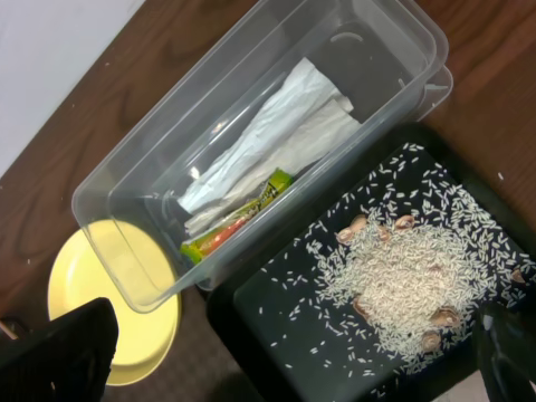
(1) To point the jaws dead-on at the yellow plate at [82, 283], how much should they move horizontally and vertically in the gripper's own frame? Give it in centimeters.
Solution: Left by 26.0 centimeters, down by 20.8 centimeters
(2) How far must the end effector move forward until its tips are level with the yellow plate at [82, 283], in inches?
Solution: 11.4 inches
